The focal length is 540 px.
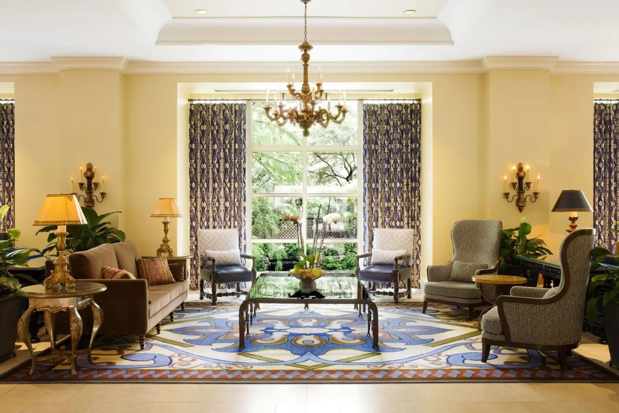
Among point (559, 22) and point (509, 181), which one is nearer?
point (559, 22)

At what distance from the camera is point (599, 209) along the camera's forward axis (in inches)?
323

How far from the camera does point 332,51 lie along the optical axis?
7.05m

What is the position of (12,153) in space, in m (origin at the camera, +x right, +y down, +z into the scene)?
(-4.56, -0.82, 8.28)

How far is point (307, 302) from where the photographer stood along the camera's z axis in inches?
201

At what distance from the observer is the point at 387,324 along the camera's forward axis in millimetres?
6036

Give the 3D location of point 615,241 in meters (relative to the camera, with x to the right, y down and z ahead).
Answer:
(4.51, 0.51, 8.00)

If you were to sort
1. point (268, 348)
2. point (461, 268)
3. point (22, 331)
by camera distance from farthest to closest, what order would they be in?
point (461, 268)
point (268, 348)
point (22, 331)

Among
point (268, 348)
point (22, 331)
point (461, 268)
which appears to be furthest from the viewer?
point (461, 268)

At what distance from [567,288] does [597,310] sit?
32cm

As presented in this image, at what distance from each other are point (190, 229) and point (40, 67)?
311cm

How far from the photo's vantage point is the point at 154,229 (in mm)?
7664

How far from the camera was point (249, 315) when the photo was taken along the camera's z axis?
19.7 ft

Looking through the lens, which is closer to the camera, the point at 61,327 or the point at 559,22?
the point at 61,327

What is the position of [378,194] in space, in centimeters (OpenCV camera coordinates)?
(107, -19, 841)

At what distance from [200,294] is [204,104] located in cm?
292

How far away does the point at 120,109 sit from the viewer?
7453mm

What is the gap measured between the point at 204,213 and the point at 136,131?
5.19ft

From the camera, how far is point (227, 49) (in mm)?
6948

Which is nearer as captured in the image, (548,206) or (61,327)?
(61,327)

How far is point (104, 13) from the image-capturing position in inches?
219

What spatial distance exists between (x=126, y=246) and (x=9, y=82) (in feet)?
11.0

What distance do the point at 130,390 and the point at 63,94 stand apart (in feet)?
16.1
